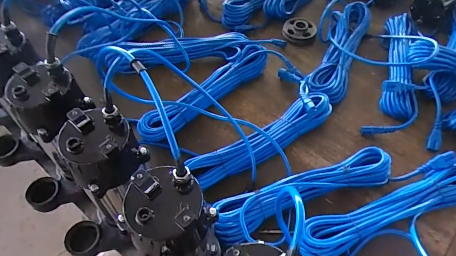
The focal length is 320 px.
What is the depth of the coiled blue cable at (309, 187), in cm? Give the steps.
Endpoints: (215, 227), (391, 162)
True size ≈ 33.0 cm
Apparent size = √((391 − 215)² + (227 − 162)²) = 188 px
Depth = focal length × true size / apparent size = 320 × 33.0 / 188 = 56.2 cm
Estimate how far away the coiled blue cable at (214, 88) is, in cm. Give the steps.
Endpoints: (140, 135), (265, 53)
True size ≈ 33.2 cm
Apparent size = √((265 − 140)² + (135 − 53)²) = 149 px
Depth = focal length × true size / apparent size = 320 × 33.2 / 149 = 71.3 cm
